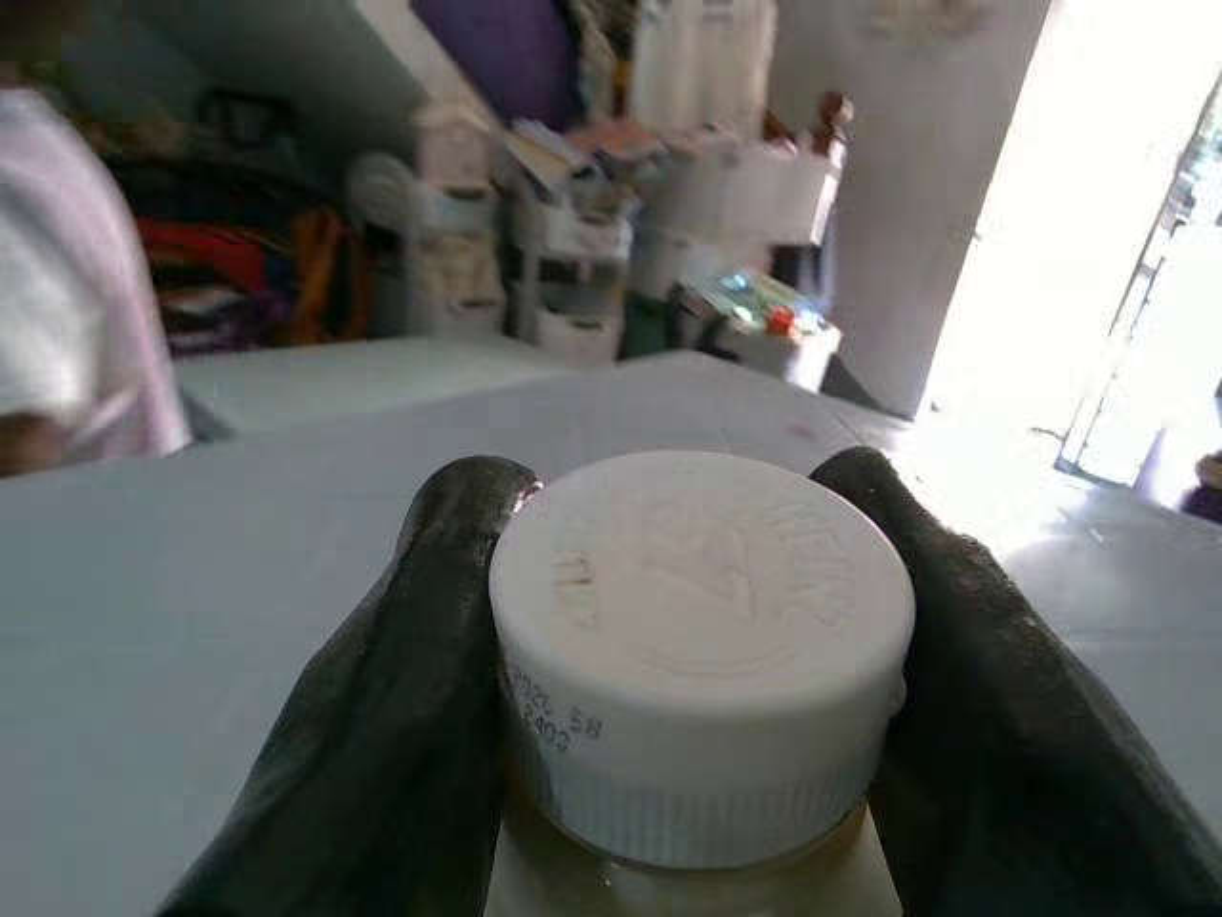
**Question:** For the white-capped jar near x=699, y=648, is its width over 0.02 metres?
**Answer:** Yes

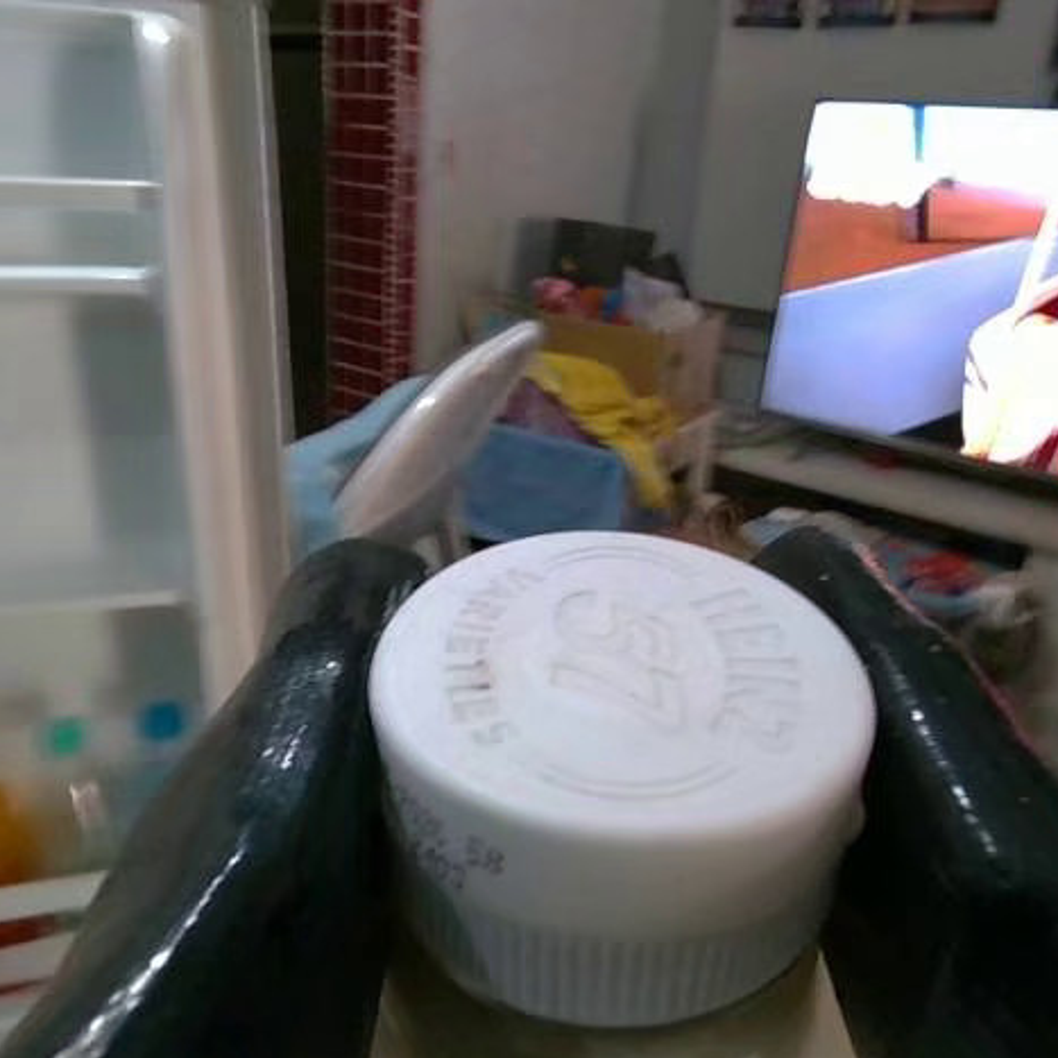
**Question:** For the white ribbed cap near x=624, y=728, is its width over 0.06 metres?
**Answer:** No

